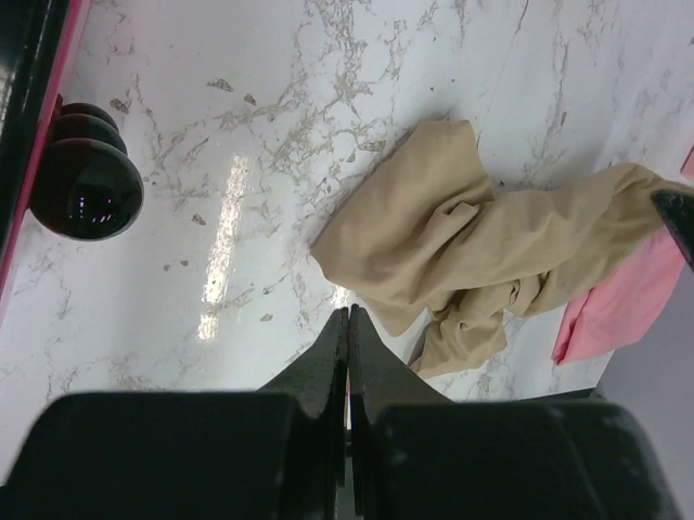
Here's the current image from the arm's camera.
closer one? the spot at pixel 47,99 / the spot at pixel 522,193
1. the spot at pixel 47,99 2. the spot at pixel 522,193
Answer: 1
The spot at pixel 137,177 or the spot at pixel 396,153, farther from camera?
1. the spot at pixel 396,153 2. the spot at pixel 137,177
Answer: 1
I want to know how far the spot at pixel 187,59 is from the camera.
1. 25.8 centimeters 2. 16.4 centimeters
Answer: 1
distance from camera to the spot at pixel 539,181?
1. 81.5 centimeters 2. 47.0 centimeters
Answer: 2
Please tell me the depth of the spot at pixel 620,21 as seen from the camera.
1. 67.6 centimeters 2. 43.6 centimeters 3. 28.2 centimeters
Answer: 2
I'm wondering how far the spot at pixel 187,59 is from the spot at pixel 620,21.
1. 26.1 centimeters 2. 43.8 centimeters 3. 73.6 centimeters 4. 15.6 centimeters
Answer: 2
